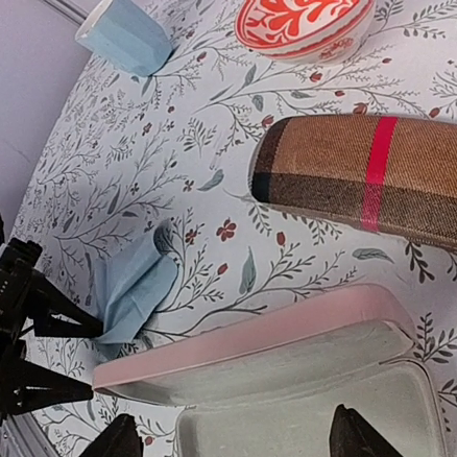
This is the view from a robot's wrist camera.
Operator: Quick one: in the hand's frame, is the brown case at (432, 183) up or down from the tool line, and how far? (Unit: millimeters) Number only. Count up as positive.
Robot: 53
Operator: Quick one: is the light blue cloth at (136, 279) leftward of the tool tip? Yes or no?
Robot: Yes.
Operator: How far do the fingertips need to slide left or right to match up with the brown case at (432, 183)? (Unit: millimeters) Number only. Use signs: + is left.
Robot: -90
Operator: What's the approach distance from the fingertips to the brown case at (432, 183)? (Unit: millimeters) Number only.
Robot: 78
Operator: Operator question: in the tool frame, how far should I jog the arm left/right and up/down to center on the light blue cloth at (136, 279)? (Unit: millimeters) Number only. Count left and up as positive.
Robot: 83, -66
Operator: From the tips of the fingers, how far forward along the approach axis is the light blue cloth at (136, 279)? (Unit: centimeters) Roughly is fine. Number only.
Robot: 20
